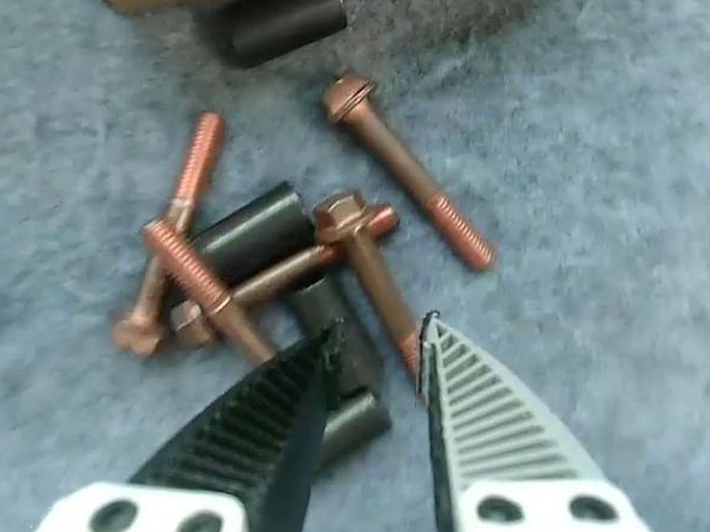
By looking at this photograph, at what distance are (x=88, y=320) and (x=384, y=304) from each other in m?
0.095

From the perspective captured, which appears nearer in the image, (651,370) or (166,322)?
(166,322)

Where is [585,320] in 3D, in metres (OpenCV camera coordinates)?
(0.080, 0.019, 0.188)

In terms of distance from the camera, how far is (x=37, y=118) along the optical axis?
17.0 centimetres

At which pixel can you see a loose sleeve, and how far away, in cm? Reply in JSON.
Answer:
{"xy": [361, 397], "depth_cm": 17.0}

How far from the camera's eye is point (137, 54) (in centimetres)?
17.3

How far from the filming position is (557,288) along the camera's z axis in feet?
0.613

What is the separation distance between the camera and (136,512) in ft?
0.249

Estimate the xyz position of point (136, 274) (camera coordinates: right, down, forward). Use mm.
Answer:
(-70, 3, 175)

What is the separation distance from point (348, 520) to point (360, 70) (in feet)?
0.497

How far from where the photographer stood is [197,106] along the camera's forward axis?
17.5 centimetres

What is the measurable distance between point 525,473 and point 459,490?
0.037ft

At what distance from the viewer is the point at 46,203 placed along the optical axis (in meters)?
0.171

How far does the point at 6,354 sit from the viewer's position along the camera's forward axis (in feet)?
0.564

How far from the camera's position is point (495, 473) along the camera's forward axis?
8.3cm

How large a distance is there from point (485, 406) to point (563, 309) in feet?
0.334

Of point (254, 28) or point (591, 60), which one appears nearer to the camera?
point (254, 28)

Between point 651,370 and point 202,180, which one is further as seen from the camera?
point 651,370
